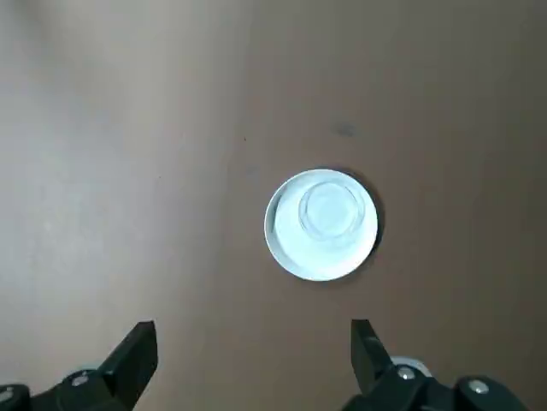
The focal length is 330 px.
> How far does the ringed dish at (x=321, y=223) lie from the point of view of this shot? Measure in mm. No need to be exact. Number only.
555
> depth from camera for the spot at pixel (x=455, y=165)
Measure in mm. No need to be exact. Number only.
540
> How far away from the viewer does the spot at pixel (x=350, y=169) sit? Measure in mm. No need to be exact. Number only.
544
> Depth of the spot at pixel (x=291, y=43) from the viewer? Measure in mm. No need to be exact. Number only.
518
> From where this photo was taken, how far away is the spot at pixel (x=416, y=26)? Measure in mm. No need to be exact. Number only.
512
